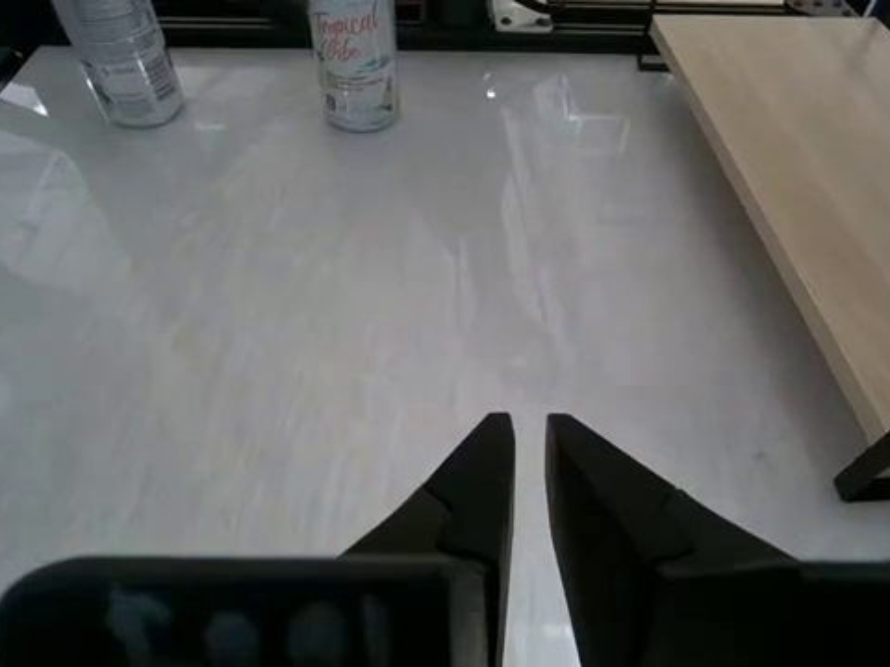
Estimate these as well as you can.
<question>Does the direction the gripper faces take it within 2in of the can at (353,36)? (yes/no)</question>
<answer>no</answer>
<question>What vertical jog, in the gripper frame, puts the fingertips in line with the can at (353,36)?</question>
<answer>up: 10.3cm</answer>
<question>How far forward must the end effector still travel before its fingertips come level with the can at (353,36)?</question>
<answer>about 33.4cm</answer>
